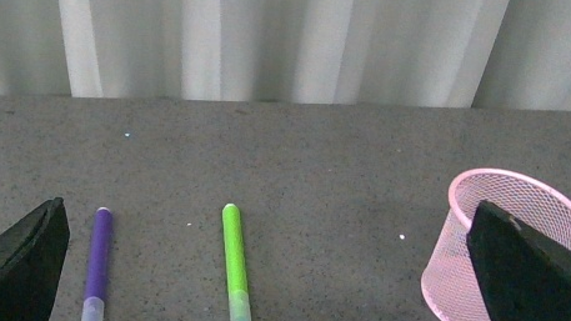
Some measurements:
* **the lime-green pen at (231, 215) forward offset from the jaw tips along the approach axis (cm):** 27.2
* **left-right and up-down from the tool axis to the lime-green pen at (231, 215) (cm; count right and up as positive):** [0.4, -23.7]
